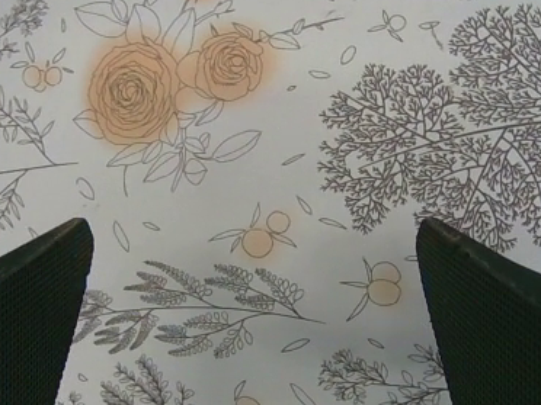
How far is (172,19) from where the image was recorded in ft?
0.713

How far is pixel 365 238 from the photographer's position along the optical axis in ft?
0.655

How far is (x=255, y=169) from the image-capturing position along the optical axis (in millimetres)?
210

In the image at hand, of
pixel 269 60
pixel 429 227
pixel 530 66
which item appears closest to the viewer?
pixel 429 227

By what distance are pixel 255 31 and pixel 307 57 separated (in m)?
0.023

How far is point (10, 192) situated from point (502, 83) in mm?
195

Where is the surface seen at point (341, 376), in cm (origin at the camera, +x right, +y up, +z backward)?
(2.4, -6.0, -20.3)

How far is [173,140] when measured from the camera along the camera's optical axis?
0.218 metres

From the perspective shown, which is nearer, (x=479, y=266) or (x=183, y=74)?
(x=479, y=266)

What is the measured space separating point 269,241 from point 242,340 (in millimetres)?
37

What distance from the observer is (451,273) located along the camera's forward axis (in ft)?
0.411

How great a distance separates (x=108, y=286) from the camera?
226 mm

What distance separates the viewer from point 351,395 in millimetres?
202

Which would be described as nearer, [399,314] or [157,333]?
[399,314]

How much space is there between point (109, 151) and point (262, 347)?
0.314 ft

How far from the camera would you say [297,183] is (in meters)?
0.206

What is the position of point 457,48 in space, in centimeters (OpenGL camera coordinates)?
(6.3, 5.2, -19.1)

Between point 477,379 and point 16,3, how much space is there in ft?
0.746

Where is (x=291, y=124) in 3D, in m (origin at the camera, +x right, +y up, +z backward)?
(0.007, 0.029, -0.206)

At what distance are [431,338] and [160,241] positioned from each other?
0.339 ft

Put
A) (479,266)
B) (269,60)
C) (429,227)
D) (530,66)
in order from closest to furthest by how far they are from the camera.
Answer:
1. (479,266)
2. (429,227)
3. (530,66)
4. (269,60)

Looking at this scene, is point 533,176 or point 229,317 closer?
point 533,176

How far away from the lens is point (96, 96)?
0.742 ft
